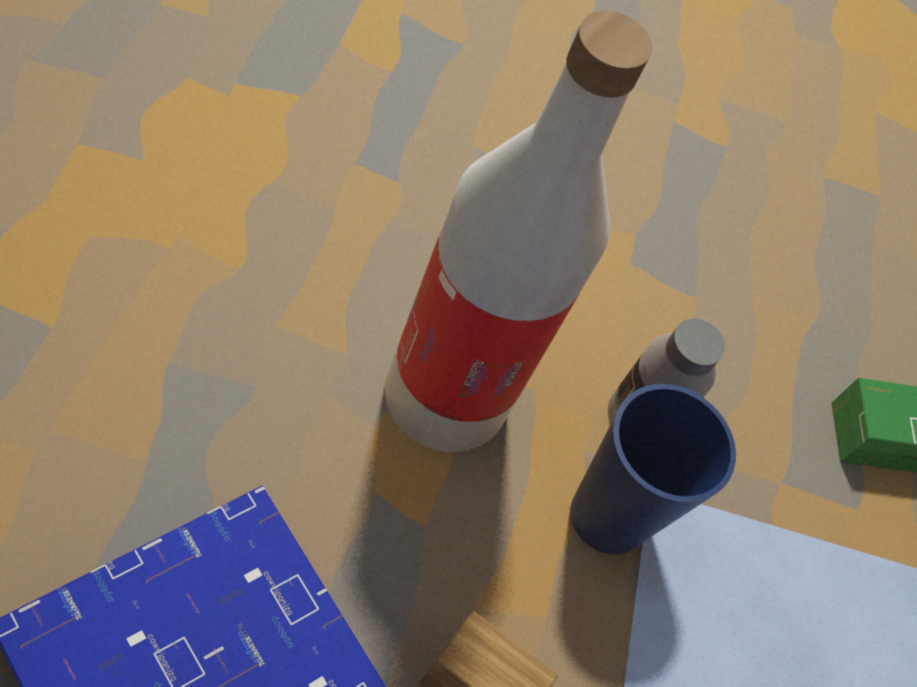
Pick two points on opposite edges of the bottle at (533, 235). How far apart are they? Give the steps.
Real span ≈ 7.4 cm
Edges: (455, 190), (593, 269)
Span in the image = sqrt((593 - 455)^2 + (269 - 190)^2) = 159 px
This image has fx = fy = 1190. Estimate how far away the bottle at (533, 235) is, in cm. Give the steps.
Depth = focal length * real span / span in the image = 1190 * 7.4 / 159 = 55.4 cm
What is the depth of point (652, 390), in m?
0.623
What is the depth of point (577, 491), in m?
0.681
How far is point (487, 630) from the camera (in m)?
0.601
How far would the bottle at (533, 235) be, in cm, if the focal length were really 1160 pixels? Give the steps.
Depth = focal length * real span / span in the image = 1160 * 7.4 / 159 = 54.0 cm
